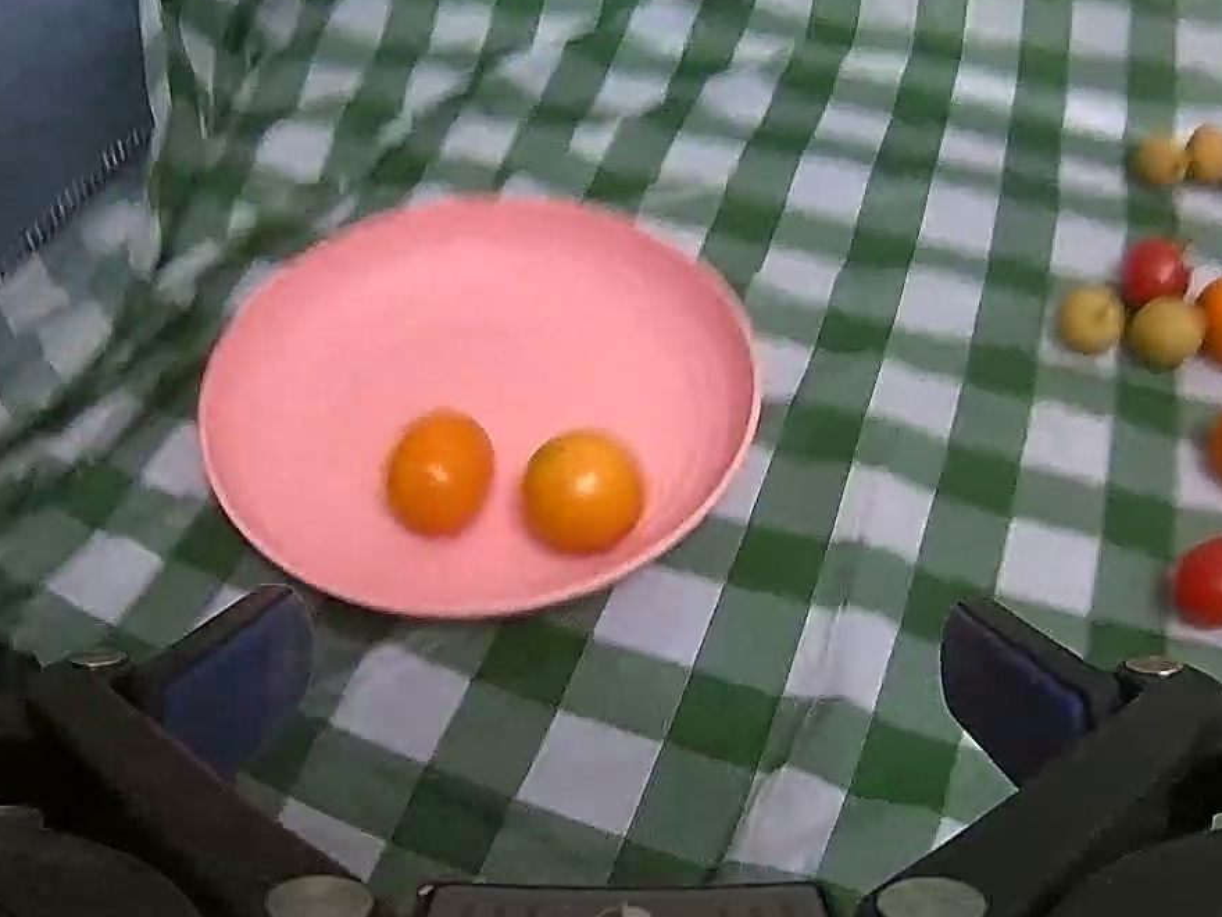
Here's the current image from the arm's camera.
### Determine which object is narrower in real life: the pink plate at pixel (526, 314) or the small red tomato at pixel (1221, 578).
small red tomato

### Relative to the pink plate at pixel (526, 314), how far left/right, up/down and forward/back is the small red tomato at pixel (1221, 578), using the camera's directions? Give it in millimeters. Use signs: + is right and up and forward.
[229, -87, -117]

